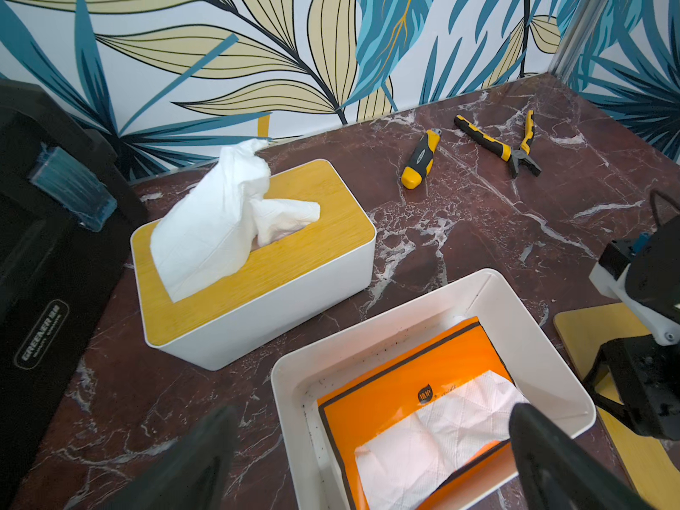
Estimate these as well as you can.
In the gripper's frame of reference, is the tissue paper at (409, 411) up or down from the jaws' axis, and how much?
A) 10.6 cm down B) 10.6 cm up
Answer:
A
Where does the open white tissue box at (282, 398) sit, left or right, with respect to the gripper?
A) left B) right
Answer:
A
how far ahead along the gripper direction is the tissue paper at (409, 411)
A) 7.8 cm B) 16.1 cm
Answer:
A
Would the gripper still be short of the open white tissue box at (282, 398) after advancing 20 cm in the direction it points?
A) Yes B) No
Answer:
B
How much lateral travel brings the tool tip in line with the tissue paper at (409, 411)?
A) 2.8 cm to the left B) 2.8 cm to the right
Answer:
B
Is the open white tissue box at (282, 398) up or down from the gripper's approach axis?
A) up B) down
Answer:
B
